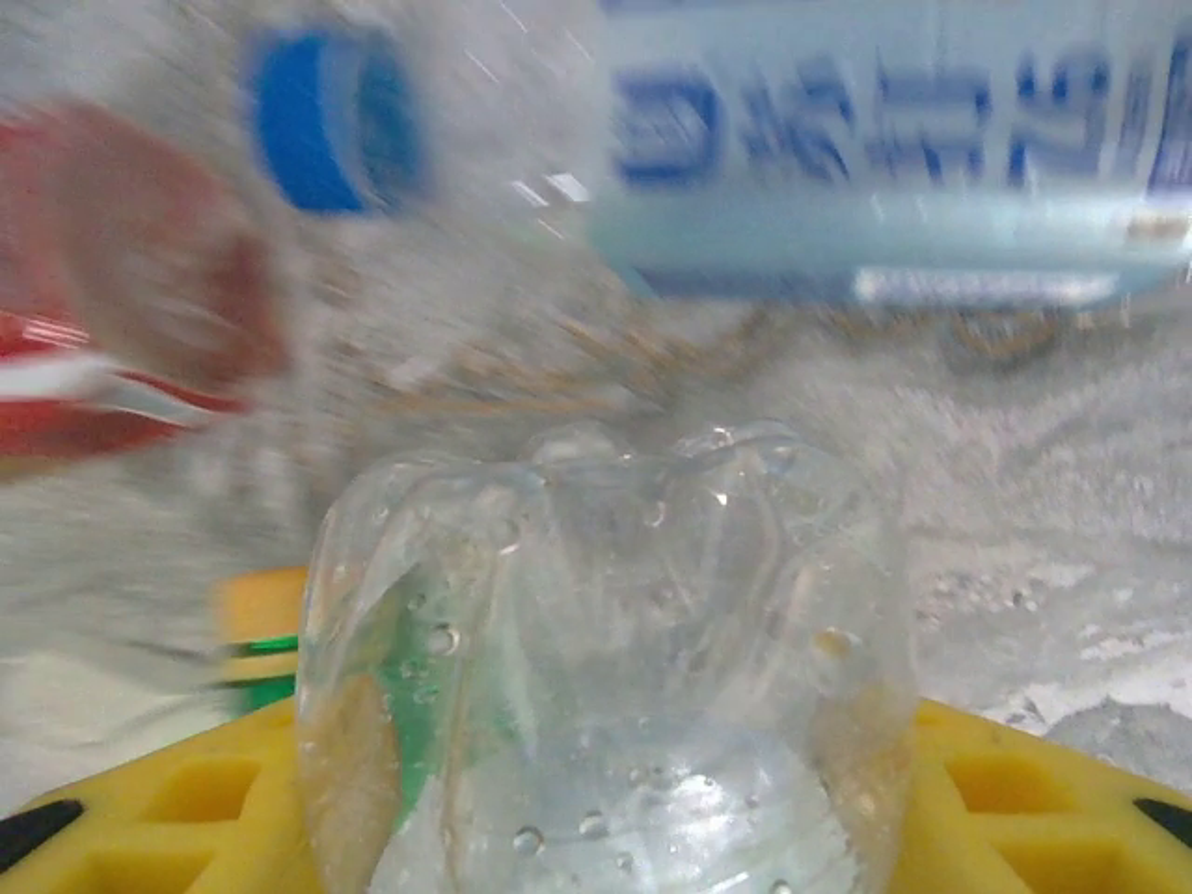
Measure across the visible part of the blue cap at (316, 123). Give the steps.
Real span ~ 3.0 cm
Edge pixels: (252, 132), (415, 110)
Span in the image = sqrt((415 - 252)**2 + (132 - 110)**2) = 164 px
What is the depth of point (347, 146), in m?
0.122
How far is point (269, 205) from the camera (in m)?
0.172
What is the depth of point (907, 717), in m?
0.075
